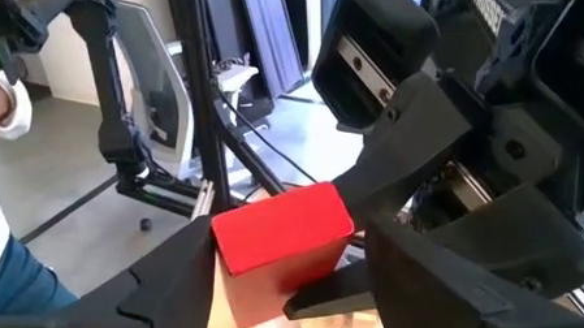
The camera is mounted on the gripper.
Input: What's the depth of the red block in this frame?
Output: approximately 0.097m
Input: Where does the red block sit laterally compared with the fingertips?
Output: left: 0.004m
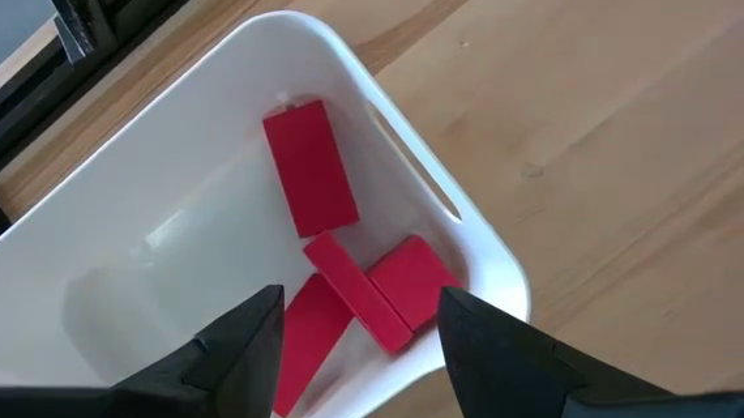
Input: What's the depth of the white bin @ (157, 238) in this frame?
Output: approximately 0.228m
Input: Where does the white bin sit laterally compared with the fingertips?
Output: left: 0.103m
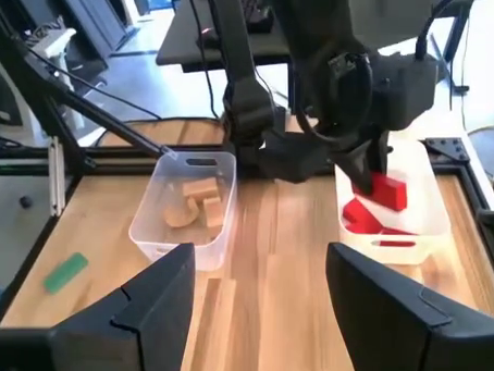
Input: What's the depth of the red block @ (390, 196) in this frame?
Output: approximately 0.345m
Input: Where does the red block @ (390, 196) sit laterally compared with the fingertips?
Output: right: 0.144m
